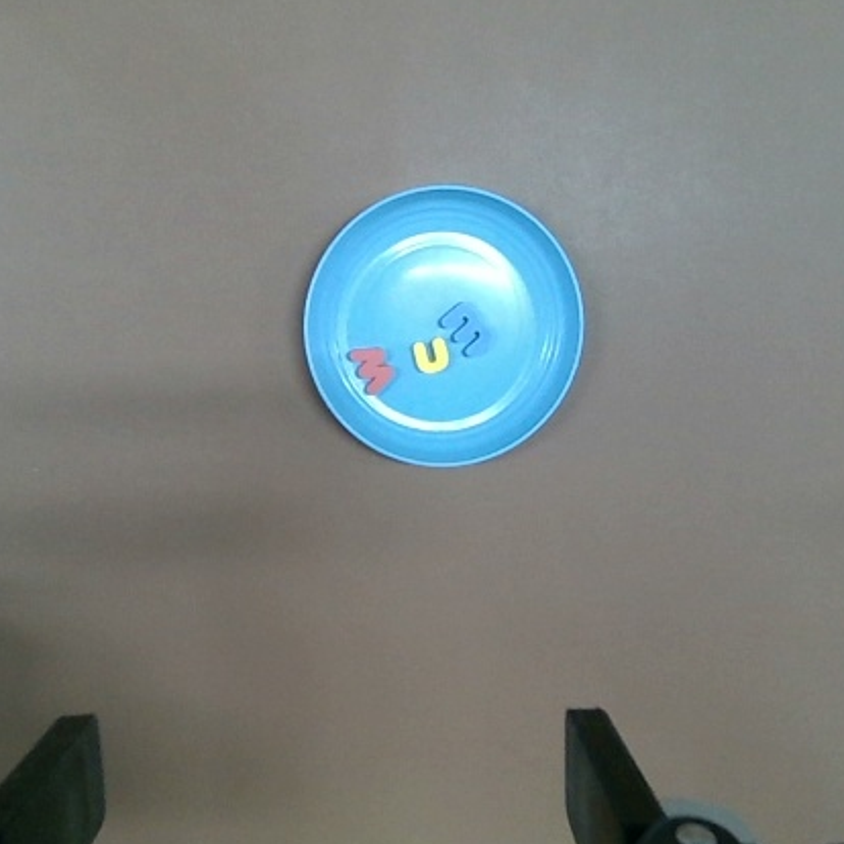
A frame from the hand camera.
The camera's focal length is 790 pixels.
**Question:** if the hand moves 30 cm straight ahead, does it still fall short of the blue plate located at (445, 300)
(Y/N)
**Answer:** Y

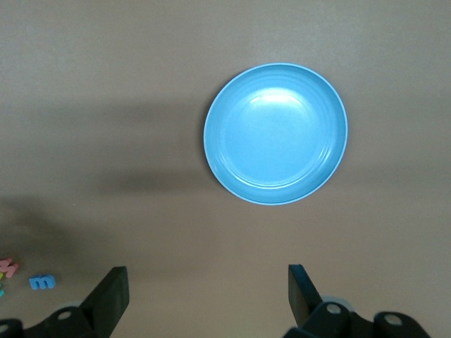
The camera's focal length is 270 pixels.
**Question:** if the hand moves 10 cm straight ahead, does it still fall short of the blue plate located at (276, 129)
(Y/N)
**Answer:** Y

